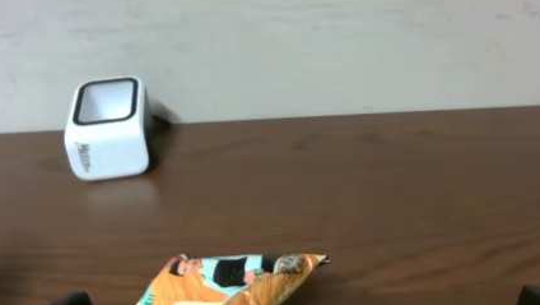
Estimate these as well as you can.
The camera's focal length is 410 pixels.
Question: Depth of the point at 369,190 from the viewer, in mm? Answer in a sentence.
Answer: The point at 369,190 has a depth from the camera of 422 mm.

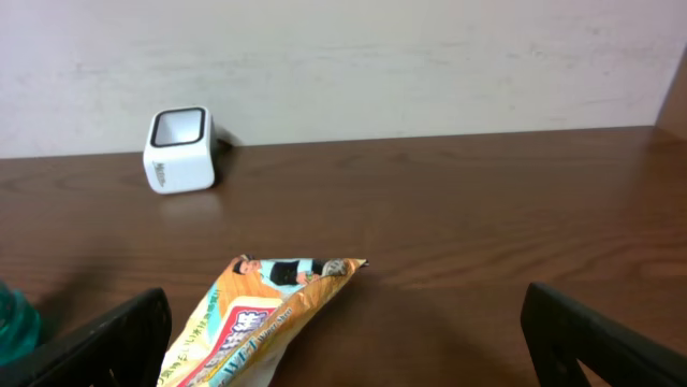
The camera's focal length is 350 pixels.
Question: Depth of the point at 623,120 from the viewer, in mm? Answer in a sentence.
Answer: The point at 623,120 has a depth from the camera of 592 mm.

